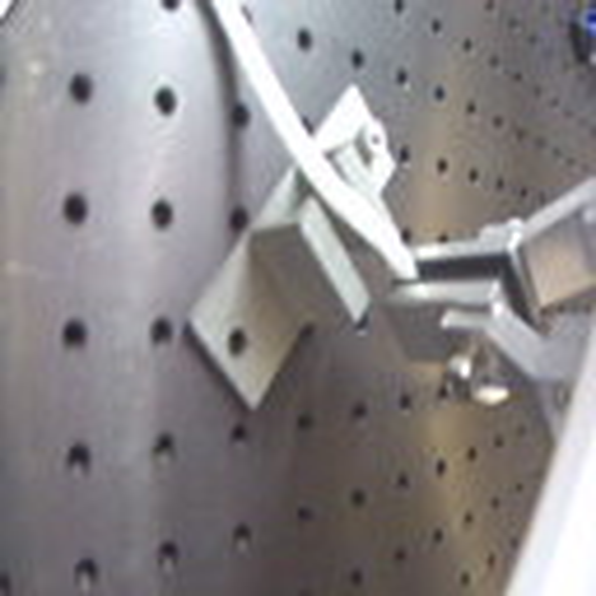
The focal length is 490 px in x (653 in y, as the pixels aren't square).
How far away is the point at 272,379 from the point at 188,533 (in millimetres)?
44

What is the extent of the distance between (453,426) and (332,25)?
13.6 centimetres

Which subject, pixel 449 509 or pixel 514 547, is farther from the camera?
pixel 514 547

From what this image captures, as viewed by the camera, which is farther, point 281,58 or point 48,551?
point 281,58

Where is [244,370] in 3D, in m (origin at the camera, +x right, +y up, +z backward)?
(-0.017, -0.015, -0.143)

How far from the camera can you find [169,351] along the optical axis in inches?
5.22

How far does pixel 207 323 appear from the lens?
5.33 inches

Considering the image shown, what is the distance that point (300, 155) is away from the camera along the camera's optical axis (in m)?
0.127

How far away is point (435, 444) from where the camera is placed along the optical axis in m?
0.200

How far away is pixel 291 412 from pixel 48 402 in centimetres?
7.6

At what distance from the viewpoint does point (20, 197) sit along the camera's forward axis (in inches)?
4.24

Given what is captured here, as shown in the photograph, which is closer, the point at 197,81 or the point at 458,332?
the point at 458,332

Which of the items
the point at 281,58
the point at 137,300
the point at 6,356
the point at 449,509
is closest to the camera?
the point at 6,356

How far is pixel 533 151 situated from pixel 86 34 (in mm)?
234

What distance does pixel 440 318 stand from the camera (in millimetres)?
120

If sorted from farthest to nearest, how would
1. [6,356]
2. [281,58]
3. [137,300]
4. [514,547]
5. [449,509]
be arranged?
[514,547], [449,509], [281,58], [137,300], [6,356]

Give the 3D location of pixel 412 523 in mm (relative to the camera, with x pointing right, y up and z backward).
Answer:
(46, -70, -193)

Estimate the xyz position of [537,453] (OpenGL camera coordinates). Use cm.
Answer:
(13.8, -6.7, -25.9)

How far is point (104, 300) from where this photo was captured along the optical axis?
0.398ft

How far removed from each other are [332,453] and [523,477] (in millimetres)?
144

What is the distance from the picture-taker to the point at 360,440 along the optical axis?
6.89 inches

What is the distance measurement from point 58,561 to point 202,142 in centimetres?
9.7

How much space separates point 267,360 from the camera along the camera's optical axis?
147mm
